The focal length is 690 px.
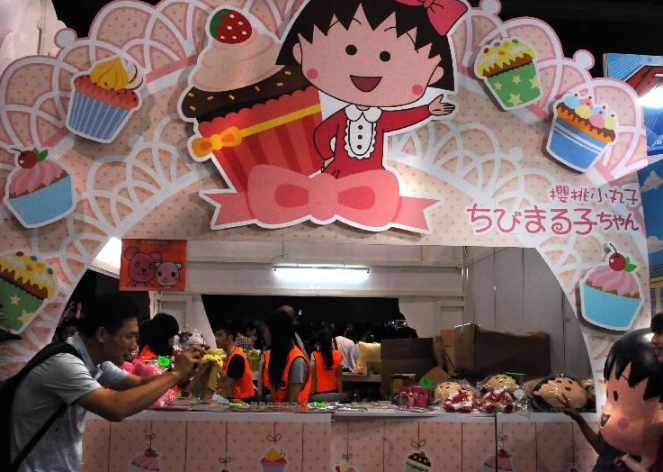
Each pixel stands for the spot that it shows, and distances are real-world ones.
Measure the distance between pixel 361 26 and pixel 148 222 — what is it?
1.95m

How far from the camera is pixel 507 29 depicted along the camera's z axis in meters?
4.82

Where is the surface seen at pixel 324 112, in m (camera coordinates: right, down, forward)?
(-0.05, -0.83, 4.65)

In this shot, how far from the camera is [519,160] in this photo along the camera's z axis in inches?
189

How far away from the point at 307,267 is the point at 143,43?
218cm

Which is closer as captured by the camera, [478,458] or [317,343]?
[478,458]

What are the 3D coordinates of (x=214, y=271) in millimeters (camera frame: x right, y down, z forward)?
(-907, 276, 5408)

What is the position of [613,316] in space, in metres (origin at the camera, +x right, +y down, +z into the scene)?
(1.94, 0.56, 4.72)

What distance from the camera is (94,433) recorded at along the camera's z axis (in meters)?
4.32

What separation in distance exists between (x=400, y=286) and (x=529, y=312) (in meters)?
1.13

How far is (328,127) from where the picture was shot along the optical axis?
4640mm

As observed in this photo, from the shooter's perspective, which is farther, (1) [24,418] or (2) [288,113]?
(2) [288,113]

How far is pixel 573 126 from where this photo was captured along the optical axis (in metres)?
4.78

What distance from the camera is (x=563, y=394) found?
15.0 ft

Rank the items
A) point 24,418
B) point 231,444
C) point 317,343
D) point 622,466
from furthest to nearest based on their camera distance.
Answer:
point 317,343
point 231,444
point 622,466
point 24,418

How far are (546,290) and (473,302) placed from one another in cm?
65

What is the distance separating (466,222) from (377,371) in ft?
5.70

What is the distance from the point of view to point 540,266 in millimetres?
5590

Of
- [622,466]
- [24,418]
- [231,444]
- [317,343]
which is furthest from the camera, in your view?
[317,343]

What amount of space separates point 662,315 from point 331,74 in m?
2.57

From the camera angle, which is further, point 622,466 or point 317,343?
point 317,343

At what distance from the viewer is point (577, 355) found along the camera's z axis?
518cm

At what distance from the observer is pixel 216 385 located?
538 cm
